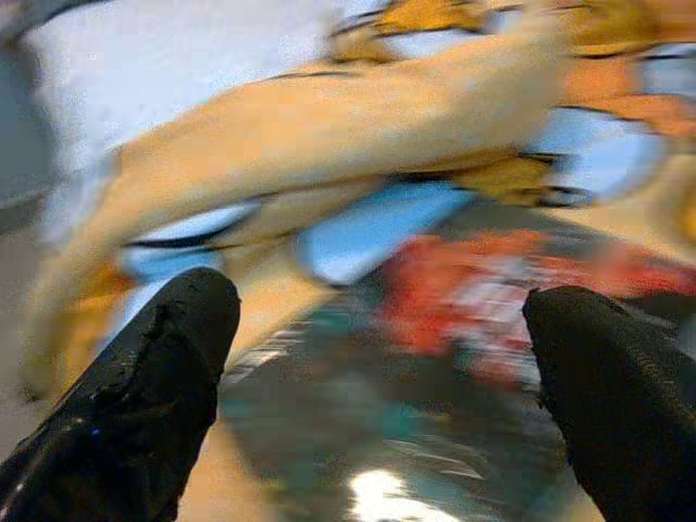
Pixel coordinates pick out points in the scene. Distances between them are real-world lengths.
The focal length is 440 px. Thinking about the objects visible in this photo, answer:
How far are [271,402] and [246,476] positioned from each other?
0.032 metres

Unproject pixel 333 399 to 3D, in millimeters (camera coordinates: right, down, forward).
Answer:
(-6, 64, 199)

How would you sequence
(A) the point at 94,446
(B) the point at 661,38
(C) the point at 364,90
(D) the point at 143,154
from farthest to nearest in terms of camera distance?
(B) the point at 661,38 → (D) the point at 143,154 → (C) the point at 364,90 → (A) the point at 94,446

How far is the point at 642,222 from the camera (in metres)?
0.250

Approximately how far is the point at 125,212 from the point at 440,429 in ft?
0.719

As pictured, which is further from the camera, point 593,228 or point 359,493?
point 593,228

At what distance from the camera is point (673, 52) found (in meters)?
0.411

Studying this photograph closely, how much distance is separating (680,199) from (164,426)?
0.303 meters

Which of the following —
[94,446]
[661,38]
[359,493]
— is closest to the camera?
[94,446]

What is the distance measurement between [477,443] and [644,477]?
0.115 m

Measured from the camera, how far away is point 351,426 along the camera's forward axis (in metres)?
0.187

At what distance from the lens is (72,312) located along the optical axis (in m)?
0.281

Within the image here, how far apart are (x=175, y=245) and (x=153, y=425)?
8.00 inches

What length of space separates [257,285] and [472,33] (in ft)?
0.919

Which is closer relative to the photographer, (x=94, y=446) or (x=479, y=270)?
(x=94, y=446)

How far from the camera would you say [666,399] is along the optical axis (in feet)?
0.197

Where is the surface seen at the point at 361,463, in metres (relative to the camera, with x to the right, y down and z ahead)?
(0.006, 0.083, 0.176)

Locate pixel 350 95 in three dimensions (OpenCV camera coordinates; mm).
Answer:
(2, -100, 274)

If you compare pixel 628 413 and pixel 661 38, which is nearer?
pixel 628 413

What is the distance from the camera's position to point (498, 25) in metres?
0.364

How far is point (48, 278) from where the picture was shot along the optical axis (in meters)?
0.299

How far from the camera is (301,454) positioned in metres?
0.184

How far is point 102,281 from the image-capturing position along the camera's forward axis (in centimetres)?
26.5
